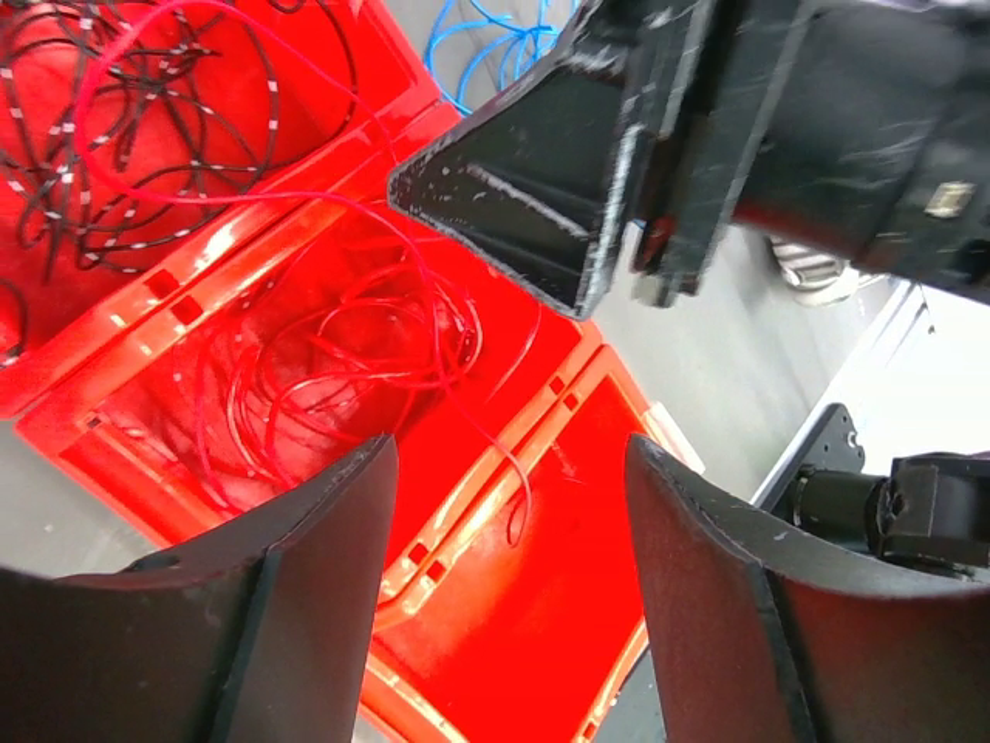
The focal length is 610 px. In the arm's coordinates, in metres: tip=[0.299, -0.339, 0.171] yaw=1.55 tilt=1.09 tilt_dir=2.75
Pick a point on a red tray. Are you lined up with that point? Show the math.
Red tray: at (399, 89)
Where the gripper would land if lowered straight down: (321, 442)
Gap right in the picture ~ 0.002 m
Gap up in the picture ~ 0.132 m
Picture right, in the arm's axes = (cos(yaw), sin(yaw)) = (cos(1.55), sin(1.55)) = (0.021, 1.000)
Picture up, in the arm's axes = (-sin(yaw), cos(yaw)) = (-1.000, 0.021)
Move = gap right * picture right + gap up * picture up = 0.002 * (0.021, 1.000) + 0.132 * (-1.000, 0.021) = (-0.132, 0.005) m
Goal = tip + move = (0.299, -0.339) + (-0.132, 0.005) = (0.167, -0.334) m
Distance to move = sqrt((-0.132)**2 + 0.005**2) = 0.132 m
Lined up (within 0.02 m)? 0.132 >= 0.02, so no
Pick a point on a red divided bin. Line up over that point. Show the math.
Red divided bin: at (104, 305)
Where the gripper would land if lowered straight down: (321, 442)
Gap right in the picture ~ -0.085 m
Gap up in the picture ~ 0.039 m
Picture right, in the arm's axes = (cos(yaw), sin(yaw)) = (cos(1.55), sin(1.55)) = (0.021, 1.000)
Picture up, in the arm's axes = (-sin(yaw), cos(yaw)) = (-1.000, 0.021)
Move = gap right * picture right + gap up * picture up = -0.085 * (0.021, 1.000) + 0.039 * (-1.000, 0.021) = (-0.041, -0.084) m
Goal = tip + move = (0.299, -0.339) + (-0.041, -0.084) = (0.258, -0.423) m
Distance to move = sqrt((-0.041)**2 + (-0.084)**2) = 0.093 m
Lined up before moving (within 0.02 m)? 0.093 >= 0.02, so no
